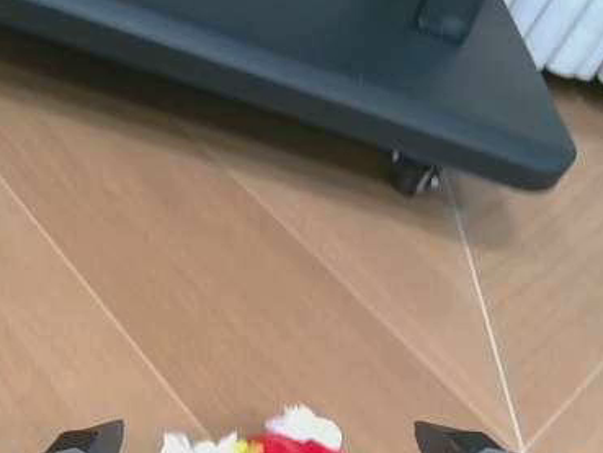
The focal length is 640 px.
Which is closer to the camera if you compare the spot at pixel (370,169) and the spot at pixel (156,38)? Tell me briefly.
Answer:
It looks like the spot at pixel (156,38) is nearer.
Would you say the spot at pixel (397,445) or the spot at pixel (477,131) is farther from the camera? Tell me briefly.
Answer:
I'd go with the spot at pixel (477,131).
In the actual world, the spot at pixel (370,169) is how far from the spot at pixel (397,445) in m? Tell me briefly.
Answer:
Roughly 0.241 m in a straight line.
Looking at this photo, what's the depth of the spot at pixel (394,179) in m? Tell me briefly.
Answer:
Maybe 0.505 m.
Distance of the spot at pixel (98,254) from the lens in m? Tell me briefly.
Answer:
Looks like 0.340 m.
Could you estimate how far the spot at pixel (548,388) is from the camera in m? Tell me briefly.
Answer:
Roughly 0.390 m from the viewpoint.
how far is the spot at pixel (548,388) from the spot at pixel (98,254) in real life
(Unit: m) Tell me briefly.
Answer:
Around 0.275 m, point to point.
